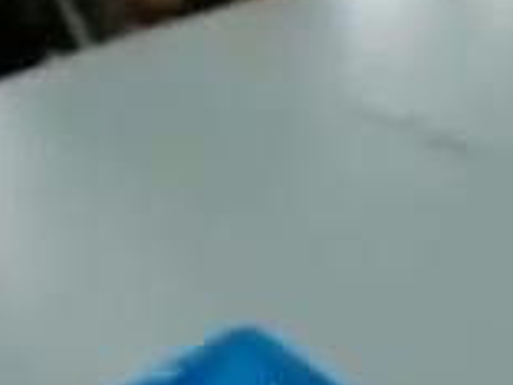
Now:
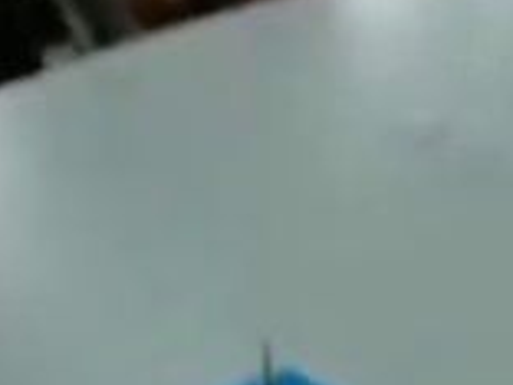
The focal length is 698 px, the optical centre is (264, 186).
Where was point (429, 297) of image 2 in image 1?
[406, 276]
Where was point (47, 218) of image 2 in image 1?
[44, 205]
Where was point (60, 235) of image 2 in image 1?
[56, 220]
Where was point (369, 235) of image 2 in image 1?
[352, 219]
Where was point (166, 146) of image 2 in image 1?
[159, 137]
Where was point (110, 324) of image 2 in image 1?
[101, 302]
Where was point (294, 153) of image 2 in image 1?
[282, 142]
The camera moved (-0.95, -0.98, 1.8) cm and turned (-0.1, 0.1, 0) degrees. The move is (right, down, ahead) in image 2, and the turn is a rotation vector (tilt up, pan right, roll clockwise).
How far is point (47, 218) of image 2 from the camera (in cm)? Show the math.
Same point in image 1: (44, 205)
Lens distortion: too large to triangulate
Estimated depth ~ 48.2 cm
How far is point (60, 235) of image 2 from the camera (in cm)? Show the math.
Same point in image 1: (56, 220)
Lens distortion: too large to triangulate
Estimated depth ~ 46.2 cm
